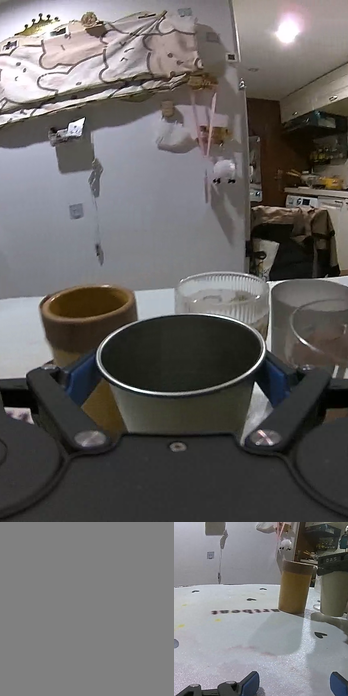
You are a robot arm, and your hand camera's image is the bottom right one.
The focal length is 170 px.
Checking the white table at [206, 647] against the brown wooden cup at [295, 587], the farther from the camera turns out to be the brown wooden cup.
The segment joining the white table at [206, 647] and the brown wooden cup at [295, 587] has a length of 237 mm.
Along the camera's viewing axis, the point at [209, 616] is 340 mm out.
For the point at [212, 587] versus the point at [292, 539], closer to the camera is the point at [212, 587].
